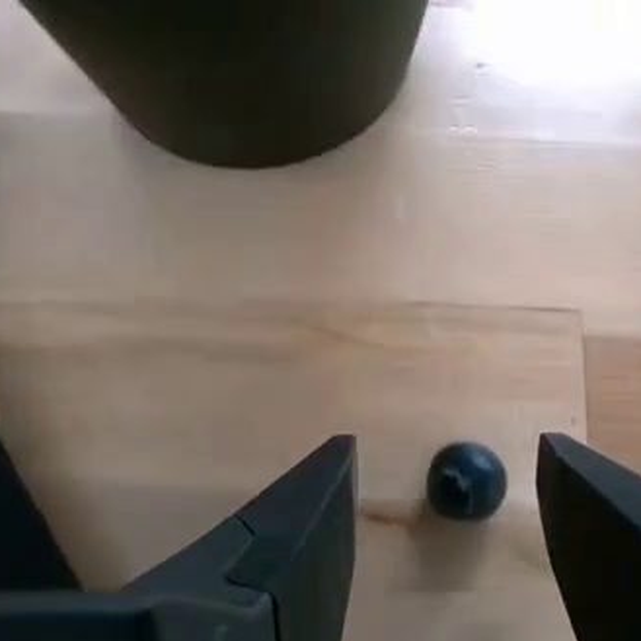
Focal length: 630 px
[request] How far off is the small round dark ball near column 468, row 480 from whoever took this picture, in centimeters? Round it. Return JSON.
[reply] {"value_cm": 12}
